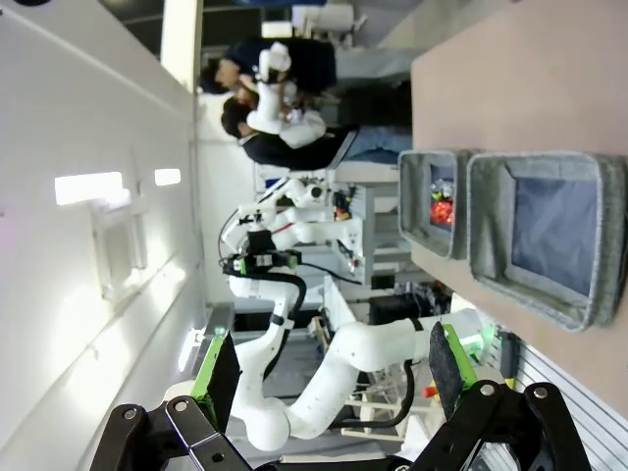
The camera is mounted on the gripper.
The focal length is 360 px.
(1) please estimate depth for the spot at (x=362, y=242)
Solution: ~2064 millimeters
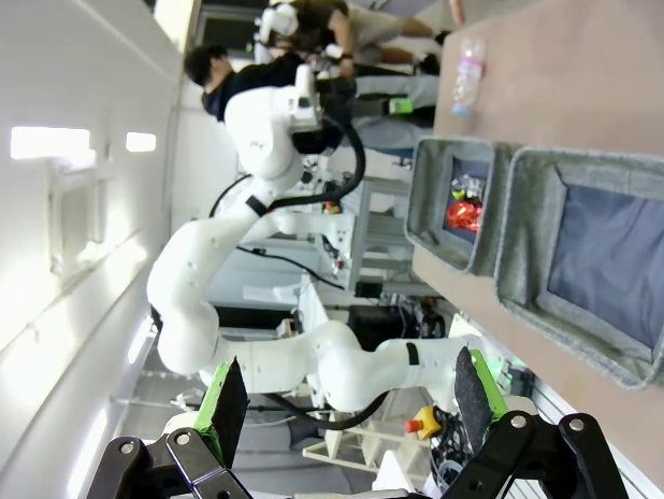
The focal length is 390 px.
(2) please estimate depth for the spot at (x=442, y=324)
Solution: ~2573 millimeters
